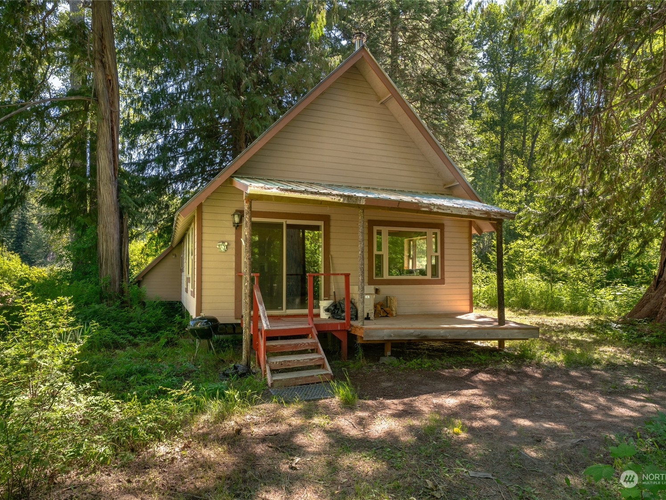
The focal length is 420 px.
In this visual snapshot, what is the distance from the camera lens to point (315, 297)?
9489 millimetres

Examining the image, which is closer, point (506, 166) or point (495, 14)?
point (495, 14)

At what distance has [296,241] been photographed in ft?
30.5

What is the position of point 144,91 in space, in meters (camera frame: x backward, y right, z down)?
(-16.25, -7.36, -6.18)

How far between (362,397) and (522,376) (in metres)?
2.95

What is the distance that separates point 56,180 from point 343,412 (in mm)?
14057

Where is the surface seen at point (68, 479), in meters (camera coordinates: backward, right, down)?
(-3.46, -2.21, 1.91)

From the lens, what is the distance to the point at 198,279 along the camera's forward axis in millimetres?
8648

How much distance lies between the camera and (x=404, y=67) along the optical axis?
59.8ft

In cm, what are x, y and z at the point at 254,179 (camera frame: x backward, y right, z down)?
(-857, -162, -144)

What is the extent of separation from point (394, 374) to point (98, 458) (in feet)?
15.2

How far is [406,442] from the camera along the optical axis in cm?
425

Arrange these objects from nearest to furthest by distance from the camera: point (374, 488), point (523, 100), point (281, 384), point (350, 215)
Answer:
point (374, 488) → point (281, 384) → point (350, 215) → point (523, 100)

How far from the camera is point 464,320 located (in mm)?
9025

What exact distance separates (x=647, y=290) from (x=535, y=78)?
23.2 meters

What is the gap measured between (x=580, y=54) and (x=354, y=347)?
349 inches

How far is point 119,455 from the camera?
3833mm

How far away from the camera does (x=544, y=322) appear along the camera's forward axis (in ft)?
40.7

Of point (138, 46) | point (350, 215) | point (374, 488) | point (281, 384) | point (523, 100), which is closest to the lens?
point (374, 488)

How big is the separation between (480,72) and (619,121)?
20.6 m

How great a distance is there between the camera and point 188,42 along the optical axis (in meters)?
13.4

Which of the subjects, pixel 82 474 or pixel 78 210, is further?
pixel 78 210

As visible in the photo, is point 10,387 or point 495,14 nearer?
point 10,387
